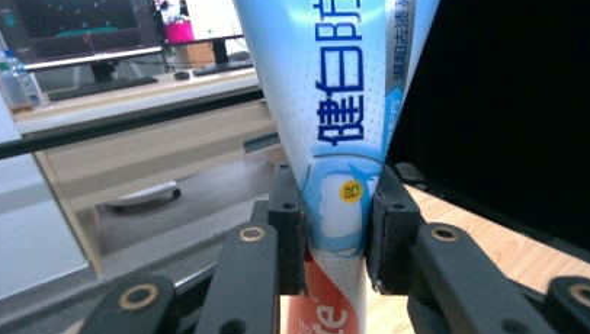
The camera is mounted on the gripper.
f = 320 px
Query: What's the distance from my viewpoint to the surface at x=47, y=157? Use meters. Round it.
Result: About 1.19 meters.
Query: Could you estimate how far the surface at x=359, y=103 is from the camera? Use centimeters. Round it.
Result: About 8 centimeters.
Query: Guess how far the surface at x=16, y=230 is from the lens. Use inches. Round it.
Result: About 48 inches.
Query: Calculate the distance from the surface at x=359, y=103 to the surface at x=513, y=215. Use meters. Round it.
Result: About 1.17 meters.
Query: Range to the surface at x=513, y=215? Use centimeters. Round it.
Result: About 101 centimeters.
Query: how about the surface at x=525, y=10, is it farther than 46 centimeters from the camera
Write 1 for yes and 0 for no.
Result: 1
